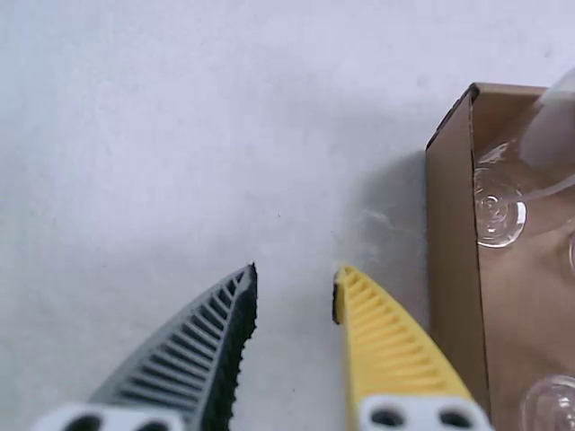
Prompt: is the box located at (x=449, y=225) closer than 0.3m to the camera
Format: JSON
Response: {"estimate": true}

Prompt: Can you tell how far pixel (x=290, y=409) is from the camera? [metres] A rough figure will do. Format: JSON
Response: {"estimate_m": 0.16}

Prompt: What's the depth of pixel (x=294, y=165) in this frame? [metres] A rough figure will do. Format: JSON
Response: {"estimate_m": 0.20}

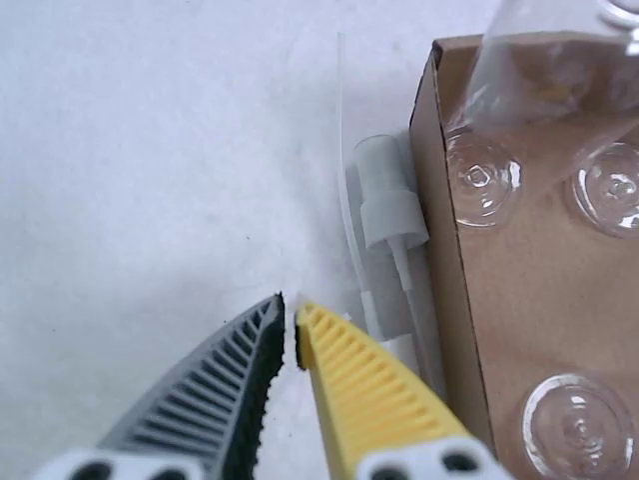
Prompt: is the box located at (x=451, y=260) closer than 0.3m to the camera
Format: JSON
Response: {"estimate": true}

Prompt: Can you tell how far pixel (x=111, y=201) is from the camera? [metres] A rough figure will do. Format: JSON
Response: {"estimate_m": 0.18}

Prompt: What's the depth of pixel (x=440, y=293) in this frame? [metres] A rough figure will do. Format: JSON
Response: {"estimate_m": 0.15}

